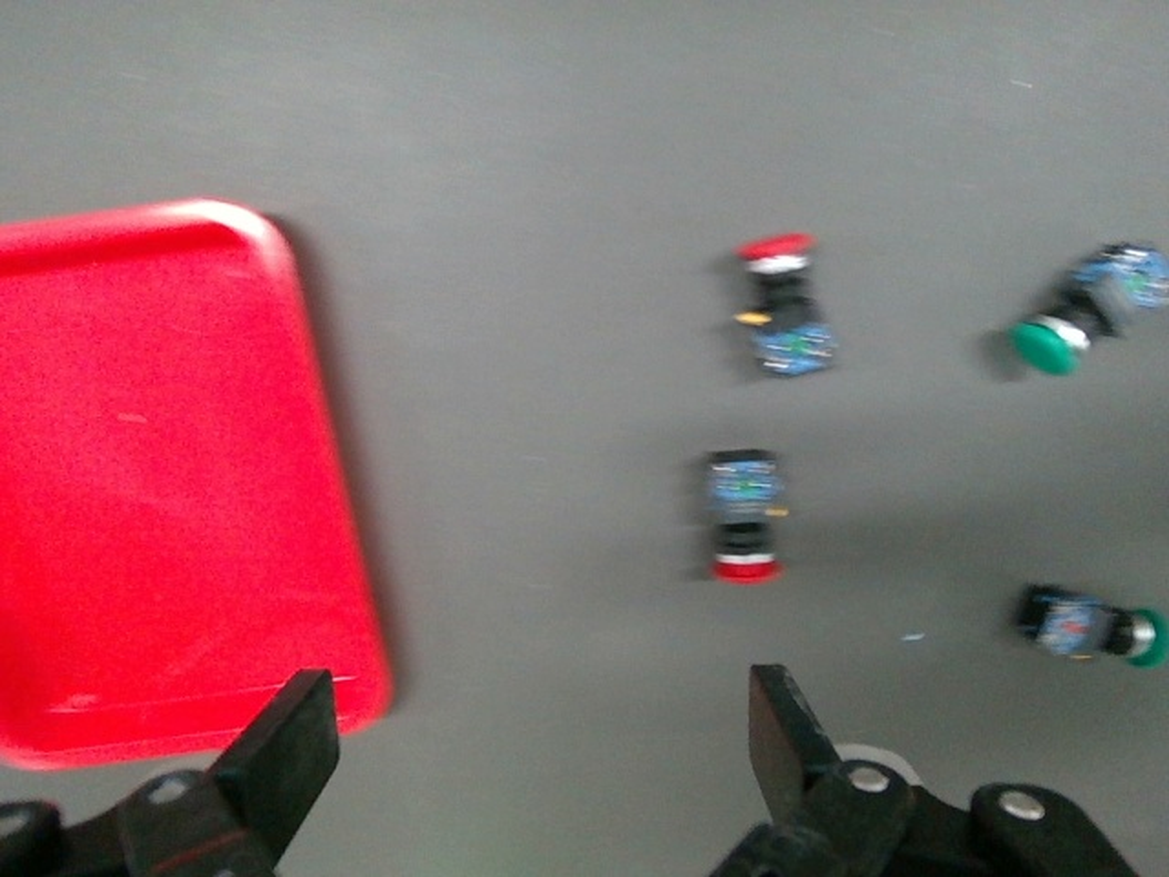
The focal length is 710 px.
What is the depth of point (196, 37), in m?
0.384
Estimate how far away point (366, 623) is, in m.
0.454
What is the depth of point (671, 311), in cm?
42.3
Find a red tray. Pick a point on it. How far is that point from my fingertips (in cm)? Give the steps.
Where the fingertips would meet: at (545, 714), depth ~ 16.4 cm
Red tray: at (165, 475), depth ~ 44.2 cm
Forward = object depth - fingertip depth = 44.2 - 16.4 = 27.8 cm
Right of the fingertips ~ -25.7 cm
Down from the fingertips ~ -4.4 cm
Distance = sqrt(forward**2 + right**2 + down**2) = sqrt(27.8**2 + (-25.7)**2 + (-4.4)**2) = 38.1 cm
